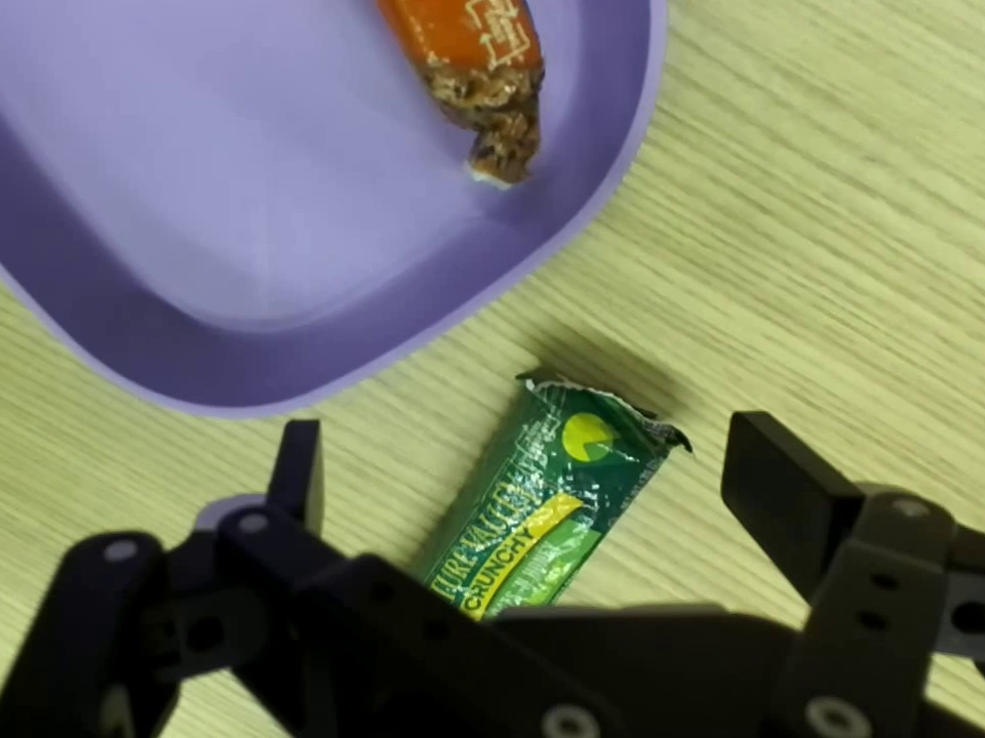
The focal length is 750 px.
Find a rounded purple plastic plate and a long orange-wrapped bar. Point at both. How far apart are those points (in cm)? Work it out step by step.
Rounded purple plastic plate: at (187, 157), depth ≈ 21.7 cm
Long orange-wrapped bar: at (470, 42), depth ≈ 15.5 cm
Gap in the image plane ≈ 7.5 cm
Depth gap = 21.7 - 15.5 = 6.2 cm
Straight-line distance = √(gap in the image plane² + depth gap²) = √(7.5² + 6.2²) = 9.7 cm
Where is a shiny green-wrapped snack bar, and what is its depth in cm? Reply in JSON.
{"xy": [579, 449], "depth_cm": 20.6}
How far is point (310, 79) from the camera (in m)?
0.20
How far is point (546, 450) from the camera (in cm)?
20.8
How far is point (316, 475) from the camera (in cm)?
13.6
